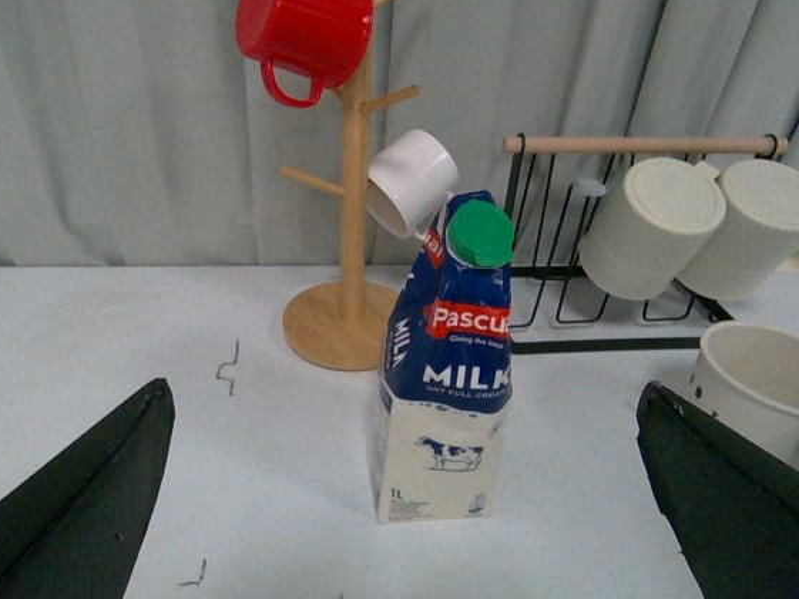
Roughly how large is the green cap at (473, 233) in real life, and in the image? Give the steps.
Actual size ≈ 3.0 cm
Opposite edges: (447, 233), (513, 233)
Size in the image = 513 - 447 = 66 px
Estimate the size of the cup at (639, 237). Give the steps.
Actual size ≈ 12.7 cm
Opposite edges: (598, 286), (703, 162)
Size in the image = √((703 - 598)² + (286 - 162)²) = 162 px
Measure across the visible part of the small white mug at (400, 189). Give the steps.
Actual size ≈ 8.5 cm
Opposite edges: (376, 219), (439, 143)
Size in the image = √((439 - 376)² + (219 - 143)²) = 99 px
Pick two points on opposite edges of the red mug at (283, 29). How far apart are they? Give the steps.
Actual size ≈ 8.9 cm
Opposite edges: (236, 14), (362, 55)
Size in the image = √((362 - 236)² + (55 - 14)²) = 133 px
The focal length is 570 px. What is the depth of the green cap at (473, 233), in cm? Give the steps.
Depth = focal length × actual size / size in the image = 570 × 3.0 / 66 = 25.9 cm
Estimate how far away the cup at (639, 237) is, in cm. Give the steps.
Depth = focal length × actual size / size in the image = 570 × 12.7 / 162 = 44.7 cm
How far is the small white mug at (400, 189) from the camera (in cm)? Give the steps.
Depth = focal length × actual size / size in the image = 570 × 8.5 / 99 = 48.9 cm
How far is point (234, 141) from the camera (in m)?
0.529
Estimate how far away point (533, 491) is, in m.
0.383
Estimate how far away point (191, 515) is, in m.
0.364
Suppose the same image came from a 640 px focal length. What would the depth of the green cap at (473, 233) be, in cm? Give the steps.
Depth = focal length × actual size / size in the image = 640 × 3.0 / 66 = 29.1 cm
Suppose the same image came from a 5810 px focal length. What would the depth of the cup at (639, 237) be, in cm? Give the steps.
Depth = focal length × actual size / size in the image = 5810 × 12.7 / 162 = 455.5 cm
